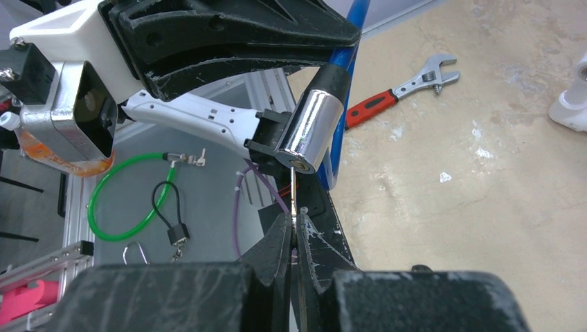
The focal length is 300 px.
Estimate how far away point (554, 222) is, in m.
0.40
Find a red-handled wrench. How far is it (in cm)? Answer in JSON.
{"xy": [428, 79], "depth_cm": 53.0}
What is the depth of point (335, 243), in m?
0.48
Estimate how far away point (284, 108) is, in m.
0.62
